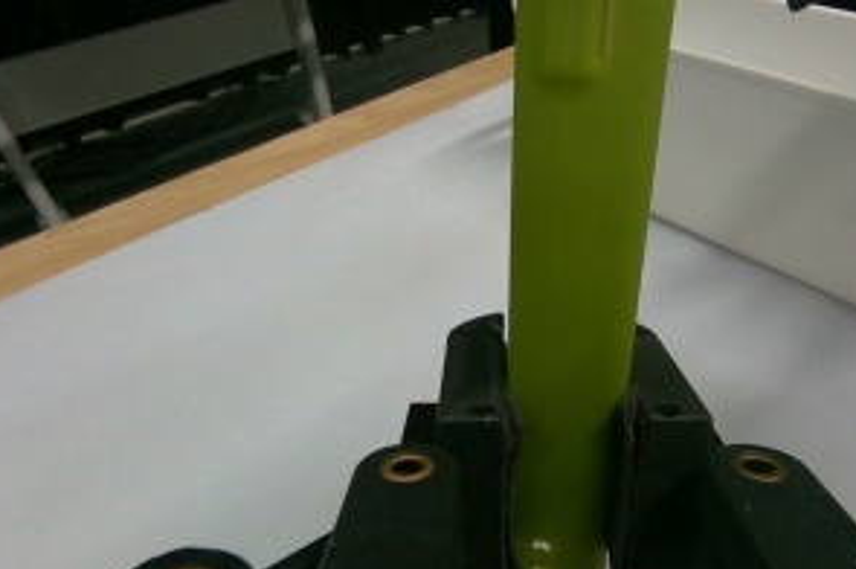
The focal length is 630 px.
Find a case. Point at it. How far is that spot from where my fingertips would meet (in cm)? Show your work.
Where the fingertips would meet: pixel (541, 391), depth ≈ 11.4 cm
Case: pixel (584, 291), depth ≈ 7.8 cm
Forward = object depth - fingertip depth = 7.8 - 11.4 = -3.6 cm
Right of the fingertips ≈ 0.2 cm
Down from the fingertips ≈ -1.5 cm
Distance = sqrt(forward^2 + right^2 + down^2) = sqrt((-3.6)^2 + 0.2^2 + (-1.5)^2) = 3.9 cm
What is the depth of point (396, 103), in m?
0.530
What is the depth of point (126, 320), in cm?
31.9
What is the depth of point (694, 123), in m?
0.300
